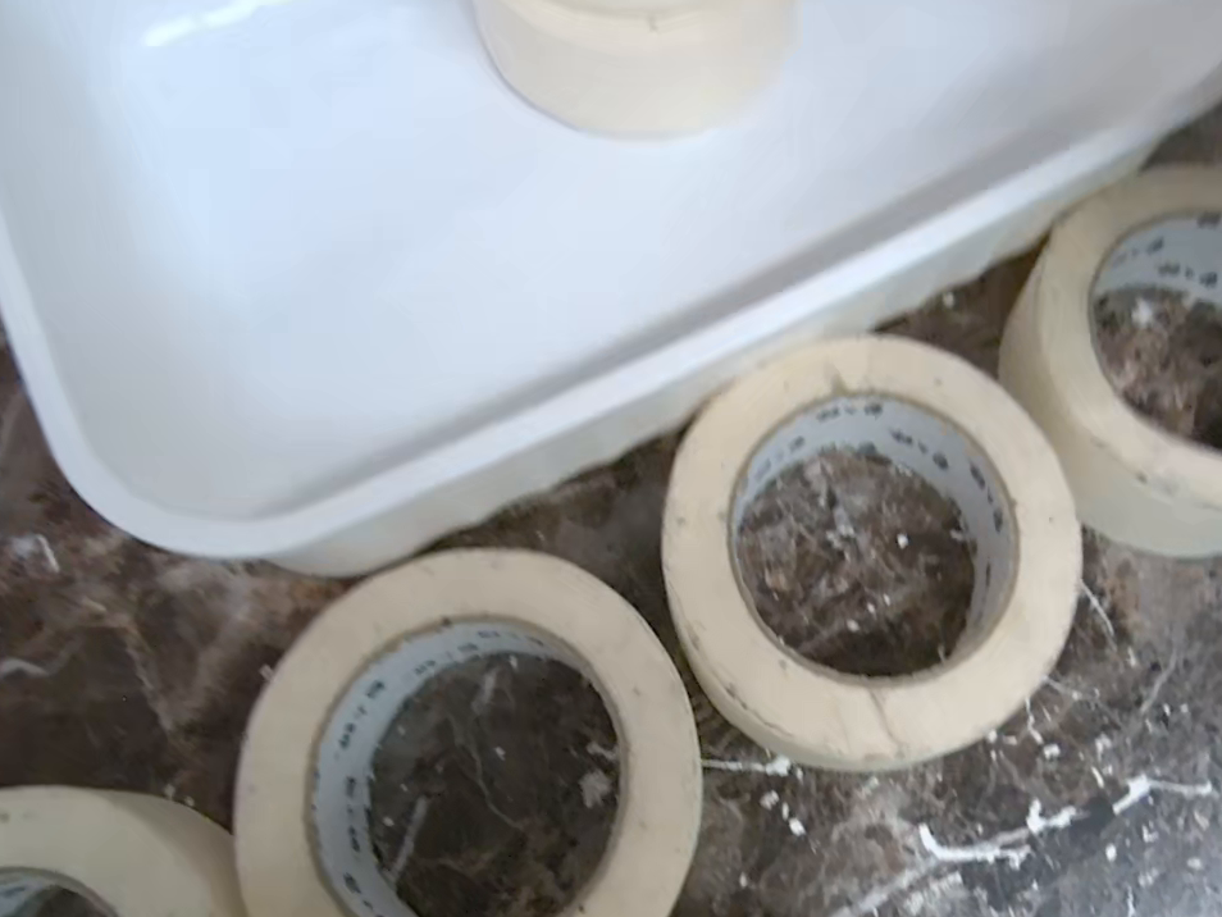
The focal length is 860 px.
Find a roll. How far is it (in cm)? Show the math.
Position in the image: (890, 400)
Edges: (674, 621), (1065, 482)
Span in the image = √((1065 - 674)² + (621 - 482)²) = 415 px
Real span ≈ 11.6 cm
Distance = focal length × real span / span in the image = 860 × 11.6 / 415 = 24.0 cm
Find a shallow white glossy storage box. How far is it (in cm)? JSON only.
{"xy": [361, 299], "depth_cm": 29.1}
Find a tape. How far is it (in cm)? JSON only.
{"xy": [1216, 235], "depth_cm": 27.8}
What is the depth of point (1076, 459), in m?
0.256
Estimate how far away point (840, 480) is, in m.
0.281
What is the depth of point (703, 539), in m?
0.236
